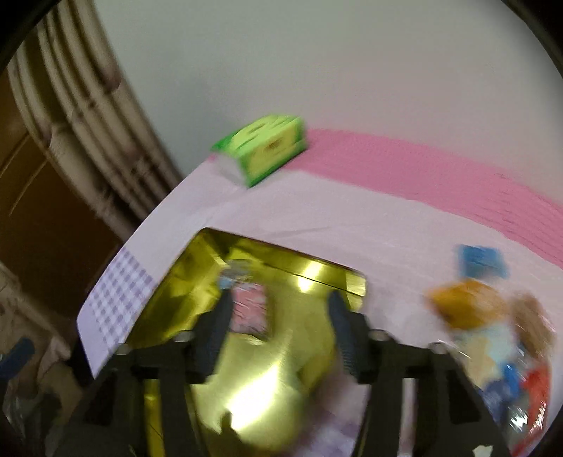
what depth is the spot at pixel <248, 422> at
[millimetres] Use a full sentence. Relative to the camera, the spot at pixel <248, 422> sits at a depth of 137 millimetres.
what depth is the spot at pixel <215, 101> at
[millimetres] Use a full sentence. Relative to the camera, the spot at pixel <215, 101> sits at a depth of 449 millimetres.
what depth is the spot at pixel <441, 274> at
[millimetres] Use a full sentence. Relative to the camera, the spot at pixel <441, 274> sits at a depth of 171 millimetres.
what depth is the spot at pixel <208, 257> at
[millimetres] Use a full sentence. Relative to the camera, the spot at pixel <208, 257> sits at a depth of 226 millimetres.
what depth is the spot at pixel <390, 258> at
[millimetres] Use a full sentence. Relative to the camera, the spot at pixel <390, 258> sits at a depth of 198 millimetres.
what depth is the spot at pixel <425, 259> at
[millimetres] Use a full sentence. Relative to the camera, the spot at pixel <425, 259> sits at a depth of 186 millimetres.
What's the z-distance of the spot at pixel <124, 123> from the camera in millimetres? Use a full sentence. The spot at pixel <124, 123> is at a depth of 604 millimetres.
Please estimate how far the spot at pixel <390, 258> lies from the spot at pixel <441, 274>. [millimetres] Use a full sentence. The 3D distance between the spot at pixel <390, 258> and the spot at pixel <441, 274> comes to 60 millimetres.
